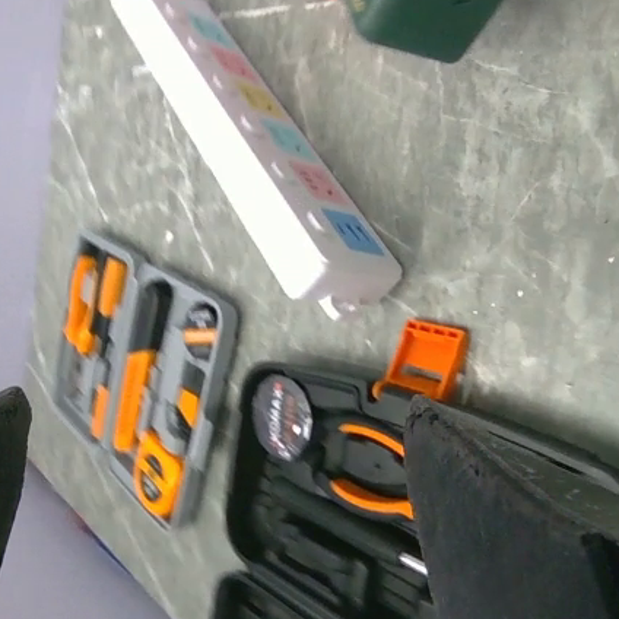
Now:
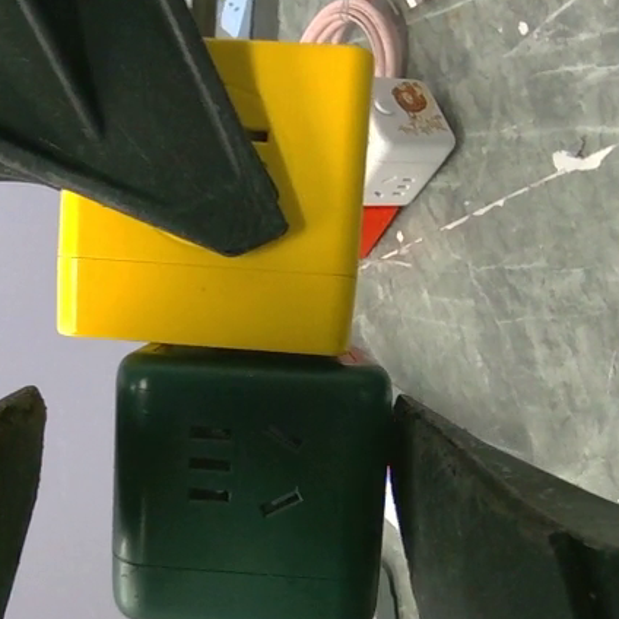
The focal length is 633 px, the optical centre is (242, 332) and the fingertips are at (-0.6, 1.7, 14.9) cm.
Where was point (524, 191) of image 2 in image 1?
out of view
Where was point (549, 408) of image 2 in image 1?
[453, 215]
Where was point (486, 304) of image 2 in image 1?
[439, 93]
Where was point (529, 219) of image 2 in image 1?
[523, 17]
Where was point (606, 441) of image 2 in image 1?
[489, 260]
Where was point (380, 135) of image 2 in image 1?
out of view
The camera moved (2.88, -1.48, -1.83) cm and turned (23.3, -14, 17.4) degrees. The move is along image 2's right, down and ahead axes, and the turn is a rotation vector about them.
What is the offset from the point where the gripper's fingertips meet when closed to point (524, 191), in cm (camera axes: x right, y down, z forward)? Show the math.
Same point in image 1: out of view, so can't triangulate
Depth by eye ≈ 34.2 cm
Right of the camera ≈ 15.4 cm
Down from the camera ≈ -7.7 cm
From the fingertips = (right, down, depth) - fingertips = (15.4, -7.7, 34.2) - (-0.6, 1.7, 14.9) = (16.0, -9.4, 19.3) cm
Would closing now pinch that exact spot? no
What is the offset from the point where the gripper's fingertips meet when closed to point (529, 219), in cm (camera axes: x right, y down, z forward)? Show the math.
Same point in image 1: (523, 17)
Lens distortion: small
Without the rotation = (523, 17) rotated by (-23.3, 14, -17.4) degrees = (603, 187)
Shift in x = 603 - 529 = 74 px
Pixels from centre = 603 - 242 = 361 px
Depth = (focal length · move right - pixels from centre · move ahead) / shift = (633 · 2.88 - 361 · (-1.83)) / 74 = (1823.04 - (-660.63)) / 74 = 2483.67 / 74 = 33.6 cm
Right of the camera = (x - centre x) · depth / focal length = (529 - 242) · 33.6 / 633 = 15.2 cm
Down from the camera = (y - centre y) · depth / focal length = (219 - 332) · 33.6 / 633 = -6.0 cm
From the fingertips = (right, down, depth) - fingertips = (15.2, -6.0, 33.6) - (-0.6, 1.7, 14.9) = (15.8, -7.7, 18.7) cm
Would closing now pinch that exact spot? no
